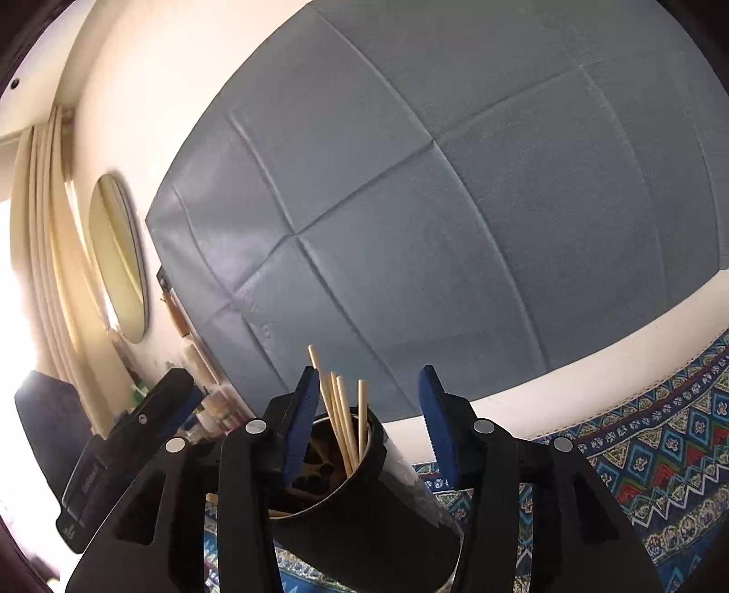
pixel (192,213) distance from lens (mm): 430
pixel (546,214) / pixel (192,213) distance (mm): 548
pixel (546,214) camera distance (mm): 234
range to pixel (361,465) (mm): 125
